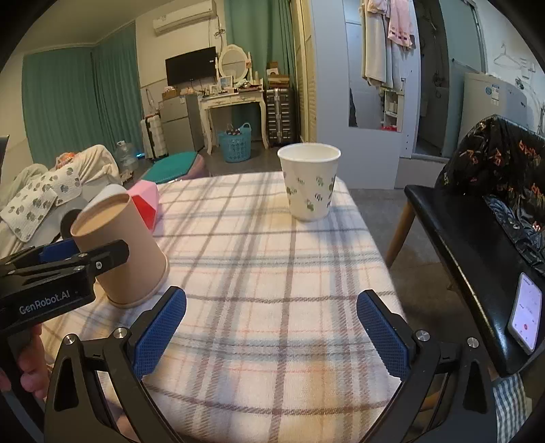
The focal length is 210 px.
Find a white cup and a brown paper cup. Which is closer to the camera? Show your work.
White cup: pixel (309, 165), depth ≈ 20.5 cm
Brown paper cup: pixel (114, 219), depth ≈ 13.5 cm
Comparison: 13.5 < 20.5
Closer: brown paper cup
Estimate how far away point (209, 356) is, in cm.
12.9
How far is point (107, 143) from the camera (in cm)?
256.8
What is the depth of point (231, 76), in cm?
206.6
